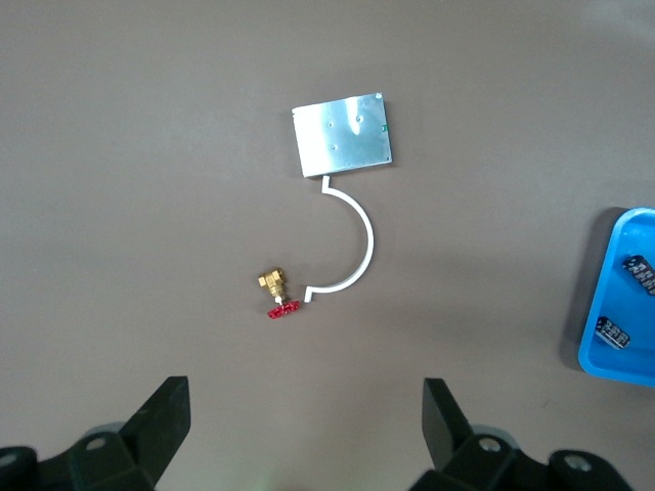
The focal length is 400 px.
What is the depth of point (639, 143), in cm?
58.2
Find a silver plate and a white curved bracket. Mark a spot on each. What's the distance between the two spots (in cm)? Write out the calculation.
Silver plate: at (342, 135), depth ≈ 56.9 cm
White curved bracket: at (325, 189), depth ≈ 59.8 cm
Gap in the image plane ≈ 7.7 cm
Depth gap = 59.8 − 56.9 = 2.9 cm
Distance = √(gap in the image plane² + depth gap²) = √(7.7² + 2.9²) = 8.2 cm
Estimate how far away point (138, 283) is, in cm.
65.9
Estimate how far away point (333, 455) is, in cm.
68.5
